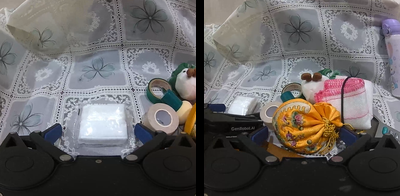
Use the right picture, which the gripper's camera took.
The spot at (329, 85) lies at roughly 6 inches from the camera.
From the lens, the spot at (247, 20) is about 9 inches away.
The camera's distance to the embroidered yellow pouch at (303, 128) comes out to 5 inches.
